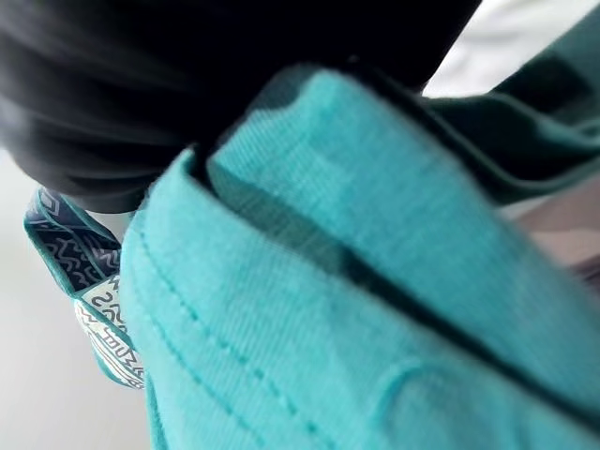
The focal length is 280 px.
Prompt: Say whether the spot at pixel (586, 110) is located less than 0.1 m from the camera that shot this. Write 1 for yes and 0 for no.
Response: 1

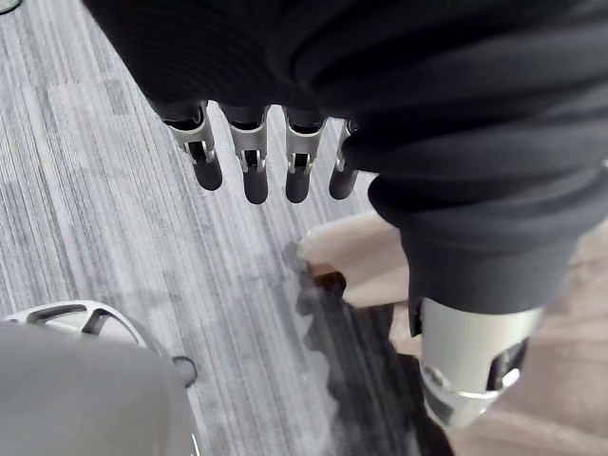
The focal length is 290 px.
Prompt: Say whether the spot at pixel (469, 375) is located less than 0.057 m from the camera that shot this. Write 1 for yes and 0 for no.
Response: 0

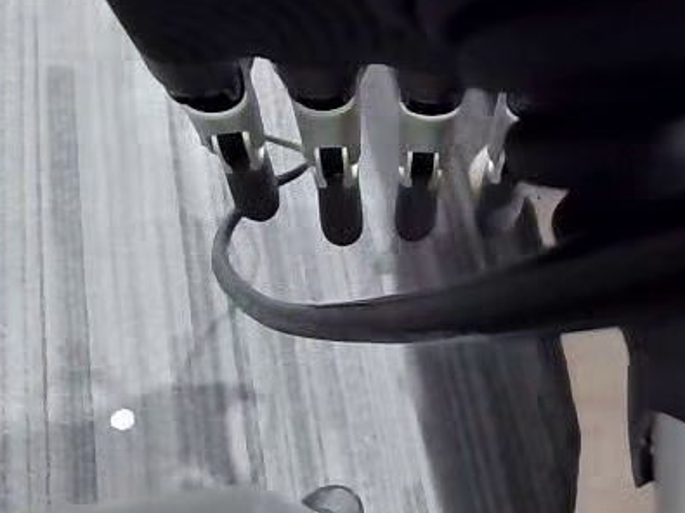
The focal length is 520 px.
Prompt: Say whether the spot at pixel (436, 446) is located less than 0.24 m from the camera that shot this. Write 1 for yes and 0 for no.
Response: 0

